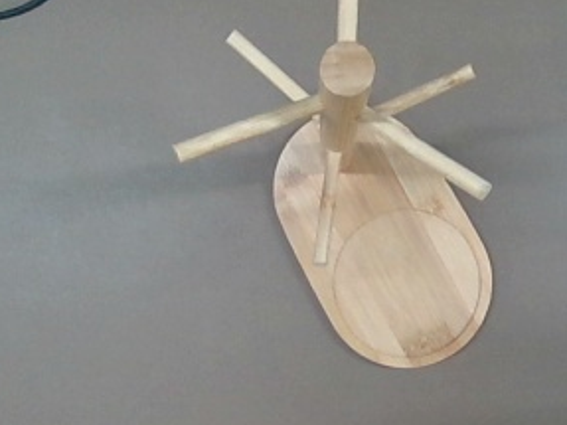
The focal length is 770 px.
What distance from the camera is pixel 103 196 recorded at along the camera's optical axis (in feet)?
2.087

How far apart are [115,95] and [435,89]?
0.284 m

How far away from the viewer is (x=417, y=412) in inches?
24.15

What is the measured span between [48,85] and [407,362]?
36.5 cm

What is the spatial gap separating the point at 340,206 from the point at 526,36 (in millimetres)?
205

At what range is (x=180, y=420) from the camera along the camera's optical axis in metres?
0.621

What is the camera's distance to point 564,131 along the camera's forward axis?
62.5cm

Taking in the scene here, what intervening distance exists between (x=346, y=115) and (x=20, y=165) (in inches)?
13.96

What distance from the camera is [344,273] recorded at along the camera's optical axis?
61.4 cm

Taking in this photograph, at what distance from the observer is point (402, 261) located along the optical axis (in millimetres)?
613

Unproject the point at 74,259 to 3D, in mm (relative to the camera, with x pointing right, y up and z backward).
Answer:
(-169, -40, -633)

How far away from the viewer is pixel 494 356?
24.17 inches

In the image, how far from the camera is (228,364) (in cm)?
62.3

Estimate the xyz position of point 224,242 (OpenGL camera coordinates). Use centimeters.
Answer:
(-4.7, -2.5, -63.0)

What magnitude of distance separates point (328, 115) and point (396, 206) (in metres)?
0.238

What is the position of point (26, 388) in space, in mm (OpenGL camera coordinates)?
(-210, -145, -628)

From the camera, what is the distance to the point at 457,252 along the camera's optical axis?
2.007 feet

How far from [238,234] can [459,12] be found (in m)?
0.253
